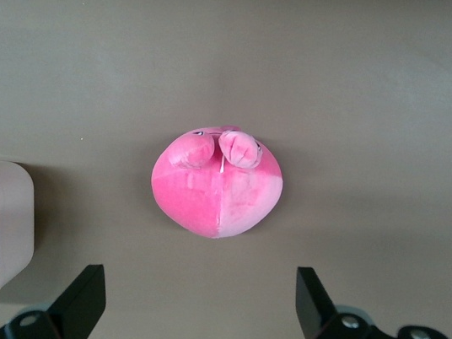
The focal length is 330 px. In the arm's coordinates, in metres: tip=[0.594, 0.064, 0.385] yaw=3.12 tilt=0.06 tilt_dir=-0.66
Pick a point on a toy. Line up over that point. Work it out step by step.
Toy: pixel (217, 178)
Spot straight below the gripper: (225, 188)
Error right in the image ≈ -0.010 m
Error up in the image ≈ 0.013 m
Image right, in the arm's axes = (cos(yaw), sin(yaw)) = (cos(3.12), sin(3.12)) = (-1.000, 0.022)
Image up, in the arm's axes = (-sin(yaw), cos(yaw)) = (-0.022, -1.000)
Move = error right × image right + error up × image up = -0.010 × (-1.000, 0.022) + 0.013 × (-0.022, -1.000) = (0.010, -0.013) m
Goal = tip + move = (0.594, 0.064) + (0.010, -0.013) = (0.604, 0.051) m
Distance to move = √(0.010² + (-0.013)²) = 0.016 m
Already lined up (within 0.02 m)? 0.016 < 0.02, so yes
